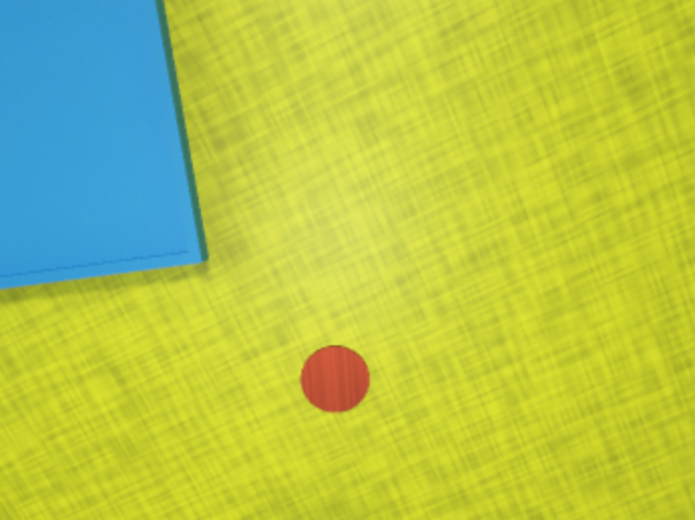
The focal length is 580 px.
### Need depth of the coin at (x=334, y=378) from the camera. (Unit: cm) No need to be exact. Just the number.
21

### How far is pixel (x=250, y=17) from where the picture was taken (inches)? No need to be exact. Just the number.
8

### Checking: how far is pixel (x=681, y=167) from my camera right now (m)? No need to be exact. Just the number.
0.21

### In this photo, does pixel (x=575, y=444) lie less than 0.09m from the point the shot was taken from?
No.

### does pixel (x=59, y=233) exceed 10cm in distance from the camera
Yes.

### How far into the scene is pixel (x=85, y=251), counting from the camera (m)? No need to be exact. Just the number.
0.20

